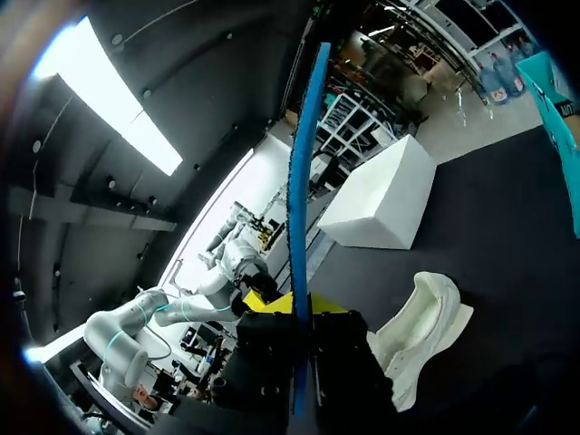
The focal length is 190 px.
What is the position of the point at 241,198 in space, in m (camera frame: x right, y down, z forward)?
(-1.565, -0.618, 4.660)

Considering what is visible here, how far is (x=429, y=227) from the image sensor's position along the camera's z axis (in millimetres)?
392

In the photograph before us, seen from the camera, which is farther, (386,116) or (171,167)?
(386,116)

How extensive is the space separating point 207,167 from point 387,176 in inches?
196.97

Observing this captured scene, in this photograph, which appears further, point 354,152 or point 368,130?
point 354,152

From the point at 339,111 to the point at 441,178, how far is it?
10.923 ft

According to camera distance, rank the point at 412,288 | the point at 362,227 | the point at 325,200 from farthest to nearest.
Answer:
the point at 325,200, the point at 362,227, the point at 412,288

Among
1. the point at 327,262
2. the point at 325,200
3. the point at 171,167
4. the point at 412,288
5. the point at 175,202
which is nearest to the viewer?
the point at 412,288

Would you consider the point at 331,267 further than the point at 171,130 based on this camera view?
No

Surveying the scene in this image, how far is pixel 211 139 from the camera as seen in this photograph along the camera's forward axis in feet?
12.861

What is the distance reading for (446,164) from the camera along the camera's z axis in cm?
43.7

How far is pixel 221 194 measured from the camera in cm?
458.4

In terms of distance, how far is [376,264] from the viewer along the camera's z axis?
0.501m

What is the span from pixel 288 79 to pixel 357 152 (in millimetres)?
2362

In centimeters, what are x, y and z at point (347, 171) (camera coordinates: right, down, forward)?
(94.3, -108.7, 385.0)

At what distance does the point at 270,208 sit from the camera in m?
4.256

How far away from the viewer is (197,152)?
375.5 cm

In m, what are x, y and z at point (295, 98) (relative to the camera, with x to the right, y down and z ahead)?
(-0.180, -3.219, 4.154)

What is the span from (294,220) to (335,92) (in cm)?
350.3

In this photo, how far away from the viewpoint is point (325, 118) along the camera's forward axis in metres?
3.481

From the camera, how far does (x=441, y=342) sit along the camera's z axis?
18.5 cm

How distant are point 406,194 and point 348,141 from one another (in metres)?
3.903

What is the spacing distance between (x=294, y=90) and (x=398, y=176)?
470.4cm
